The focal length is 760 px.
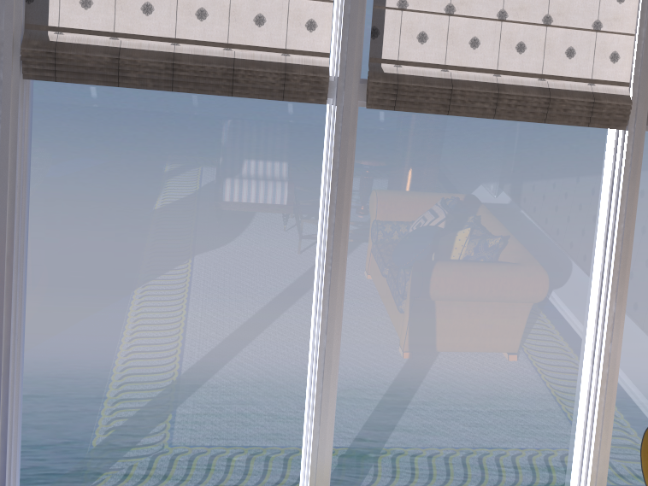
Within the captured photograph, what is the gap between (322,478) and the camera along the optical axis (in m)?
3.79

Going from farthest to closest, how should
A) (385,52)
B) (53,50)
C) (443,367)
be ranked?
(443,367) > (385,52) > (53,50)

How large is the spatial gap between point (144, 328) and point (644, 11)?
2190 cm

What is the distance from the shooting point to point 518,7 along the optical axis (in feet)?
12.0

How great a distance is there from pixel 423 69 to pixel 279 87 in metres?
0.70

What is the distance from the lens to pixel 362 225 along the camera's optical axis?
26.1 metres

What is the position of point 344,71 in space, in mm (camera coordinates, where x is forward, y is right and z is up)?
(3548, 99, 810)

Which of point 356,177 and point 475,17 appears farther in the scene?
point 356,177

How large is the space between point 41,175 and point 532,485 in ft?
62.6

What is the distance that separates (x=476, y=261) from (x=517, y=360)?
365cm

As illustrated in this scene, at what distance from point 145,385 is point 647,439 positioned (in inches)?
897

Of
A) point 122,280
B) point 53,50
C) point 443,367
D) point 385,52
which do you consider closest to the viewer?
point 53,50

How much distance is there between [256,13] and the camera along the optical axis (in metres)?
3.48

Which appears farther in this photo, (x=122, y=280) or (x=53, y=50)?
(x=122, y=280)

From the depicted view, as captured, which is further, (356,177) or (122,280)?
(356,177)

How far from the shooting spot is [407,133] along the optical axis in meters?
27.0

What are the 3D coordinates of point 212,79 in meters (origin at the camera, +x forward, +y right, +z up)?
(3.45, -0.51, 0.75)

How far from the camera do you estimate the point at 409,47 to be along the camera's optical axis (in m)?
3.59

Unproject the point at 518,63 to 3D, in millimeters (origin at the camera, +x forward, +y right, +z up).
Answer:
(3680, 958, 884)

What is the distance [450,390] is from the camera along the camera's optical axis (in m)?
25.9

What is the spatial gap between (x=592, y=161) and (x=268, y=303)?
41.4 ft

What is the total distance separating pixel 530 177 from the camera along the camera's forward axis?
26839mm

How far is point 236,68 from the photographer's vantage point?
11.3ft
